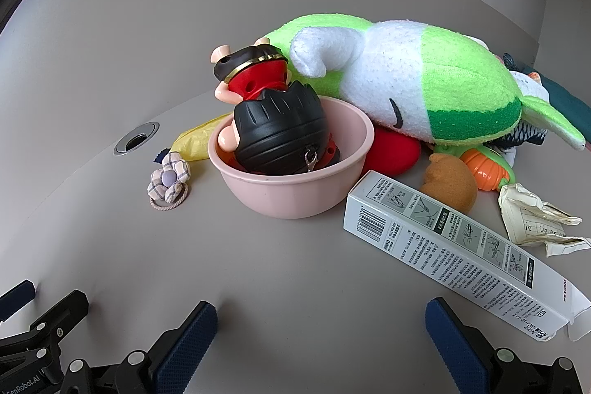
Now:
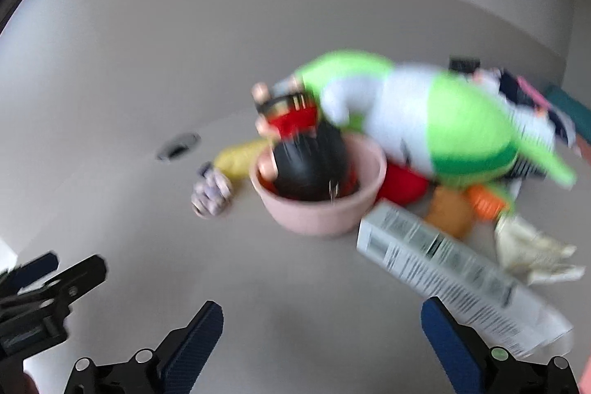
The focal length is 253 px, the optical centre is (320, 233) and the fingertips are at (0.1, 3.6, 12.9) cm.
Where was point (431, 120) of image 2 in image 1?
[427, 70]
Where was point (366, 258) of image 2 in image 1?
[358, 239]
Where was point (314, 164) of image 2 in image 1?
[285, 128]
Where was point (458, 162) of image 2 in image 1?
[460, 119]
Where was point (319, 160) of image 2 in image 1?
[291, 123]
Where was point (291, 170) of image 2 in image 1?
[257, 138]
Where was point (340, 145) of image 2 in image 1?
[316, 106]
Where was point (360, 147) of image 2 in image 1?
[340, 109]
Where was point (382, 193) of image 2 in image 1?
[368, 164]
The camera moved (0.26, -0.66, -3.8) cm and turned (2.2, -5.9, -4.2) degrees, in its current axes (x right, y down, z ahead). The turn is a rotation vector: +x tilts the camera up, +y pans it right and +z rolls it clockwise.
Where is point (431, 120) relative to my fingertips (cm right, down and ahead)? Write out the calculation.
In image 1: (427, 70)
Lens distortion: too large to triangulate
Estimated depth ≈ 15.2 cm
Right of the camera ≈ 7.8 cm
Down from the camera ≈ -7.9 cm
From the fingertips = (right, down, depth) - fingertips = (7.8, -7.9, 15.2) - (0.1, 3.6, 12.9) = (7.7, -11.5, 2.3) cm
Would closing now pinch that exact spot? no
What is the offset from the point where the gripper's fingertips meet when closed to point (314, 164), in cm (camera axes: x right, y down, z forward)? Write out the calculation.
In image 1: (285, 128)
Lens distortion: too large to triangulate
Estimated depth ≈ 15.9 cm
Right of the camera = (x - centre x) * depth / focal length = (314 - 320) * 15.9 / 253 = -0.4 cm
Down from the camera = (y - centre y) * depth / focal length = (164 - 233) * 15.9 / 253 = -4.3 cm
From the fingertips = (right, down, depth) - fingertips = (-0.4, -4.3, 15.9) - (0.1, 3.6, 12.9) = (-0.5, -7.9, 3.0) cm
Would closing now pinch that exact spot? no
